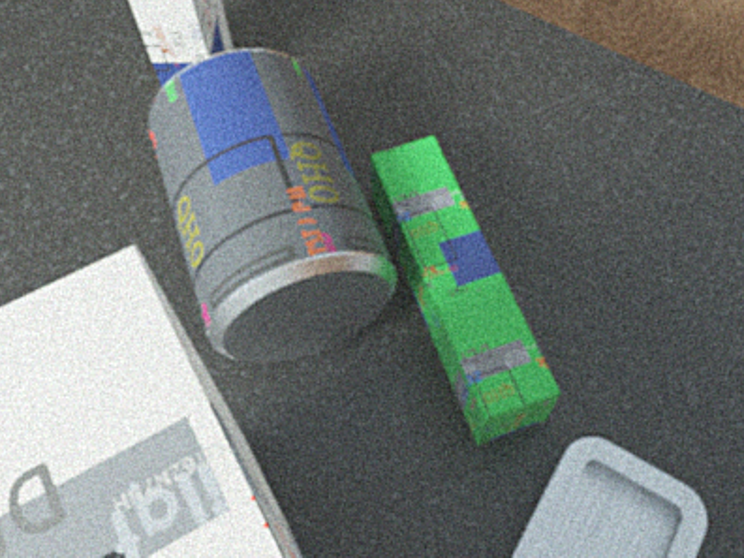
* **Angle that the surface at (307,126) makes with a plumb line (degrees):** 51
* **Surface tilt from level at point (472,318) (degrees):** 0
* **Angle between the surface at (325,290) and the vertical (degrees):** 0
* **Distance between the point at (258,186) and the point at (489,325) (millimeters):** 101
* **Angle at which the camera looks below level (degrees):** 63
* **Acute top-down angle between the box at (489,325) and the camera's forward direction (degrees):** 17
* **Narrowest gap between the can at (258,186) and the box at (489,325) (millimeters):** 11
